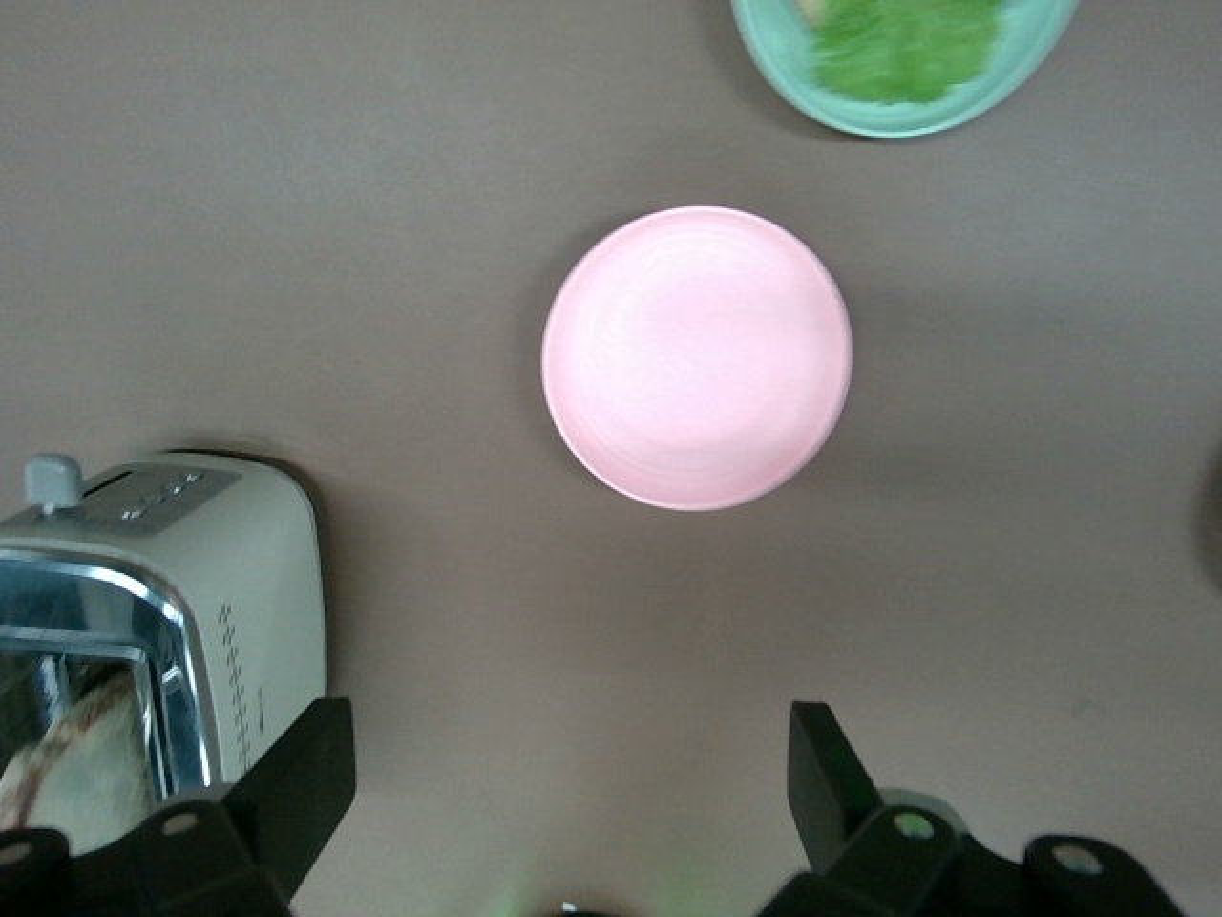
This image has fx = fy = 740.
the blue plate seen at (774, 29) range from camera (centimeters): 43.4
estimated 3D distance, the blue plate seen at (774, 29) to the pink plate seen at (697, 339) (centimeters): 18.8
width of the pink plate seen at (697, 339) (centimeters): 20.5
